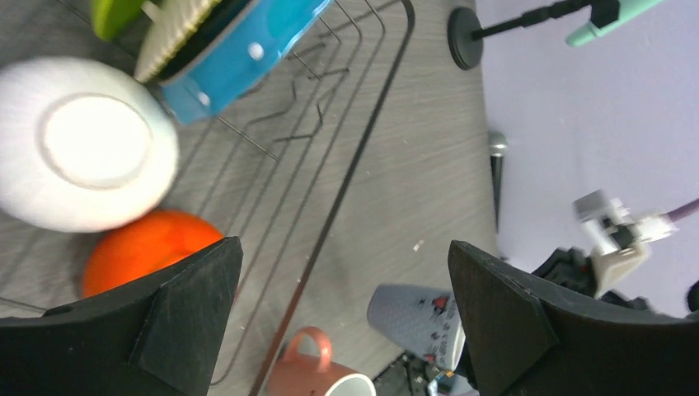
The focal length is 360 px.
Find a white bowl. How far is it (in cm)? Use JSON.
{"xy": [88, 135], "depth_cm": 19.9}
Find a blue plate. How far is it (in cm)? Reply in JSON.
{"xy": [263, 32], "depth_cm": 18.1}
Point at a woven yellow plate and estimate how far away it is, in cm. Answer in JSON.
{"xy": [180, 16], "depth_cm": 18.4}
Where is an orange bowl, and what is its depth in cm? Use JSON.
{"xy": [144, 247], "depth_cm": 24.6}
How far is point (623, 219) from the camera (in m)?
0.26
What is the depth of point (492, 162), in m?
0.76
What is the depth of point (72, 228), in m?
0.23
